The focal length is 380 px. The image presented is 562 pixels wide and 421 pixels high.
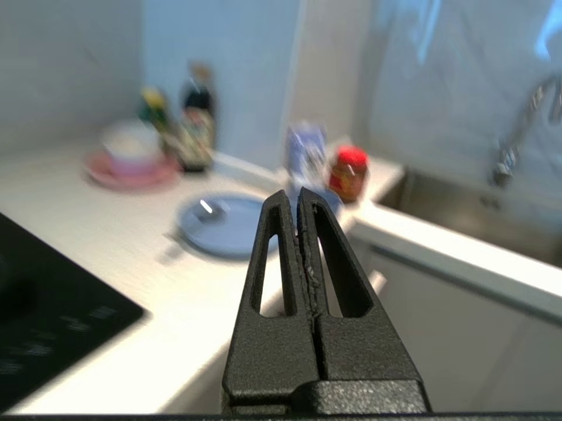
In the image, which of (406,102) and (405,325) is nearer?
(405,325)

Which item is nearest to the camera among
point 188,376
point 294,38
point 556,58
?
point 188,376

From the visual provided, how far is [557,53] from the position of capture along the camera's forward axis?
1064 millimetres

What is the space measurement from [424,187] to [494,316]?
0.543 meters

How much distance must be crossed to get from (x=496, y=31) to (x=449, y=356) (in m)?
0.906

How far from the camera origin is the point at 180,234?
0.665 meters

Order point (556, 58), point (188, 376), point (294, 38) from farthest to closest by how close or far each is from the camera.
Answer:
point (556, 58)
point (294, 38)
point (188, 376)

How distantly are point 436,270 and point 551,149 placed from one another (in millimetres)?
662

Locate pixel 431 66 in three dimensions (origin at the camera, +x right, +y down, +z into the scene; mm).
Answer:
(472, -455, 1239)

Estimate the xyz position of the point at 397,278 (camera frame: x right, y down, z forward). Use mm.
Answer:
(248, 148, 837)

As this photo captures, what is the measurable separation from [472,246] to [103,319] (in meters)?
0.668

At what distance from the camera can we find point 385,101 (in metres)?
1.352

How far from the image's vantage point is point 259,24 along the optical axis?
2.530ft

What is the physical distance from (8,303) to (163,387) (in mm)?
230

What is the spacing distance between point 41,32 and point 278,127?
493mm

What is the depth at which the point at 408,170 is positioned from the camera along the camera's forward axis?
125.1cm

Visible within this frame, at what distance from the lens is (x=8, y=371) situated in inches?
14.34

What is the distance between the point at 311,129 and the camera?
0.891 meters

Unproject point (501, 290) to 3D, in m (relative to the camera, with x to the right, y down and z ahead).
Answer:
(0.411, 0.150, 0.732)

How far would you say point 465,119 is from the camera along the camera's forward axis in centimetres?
123.7

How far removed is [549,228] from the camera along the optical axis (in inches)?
41.55

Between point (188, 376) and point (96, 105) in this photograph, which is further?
point (96, 105)
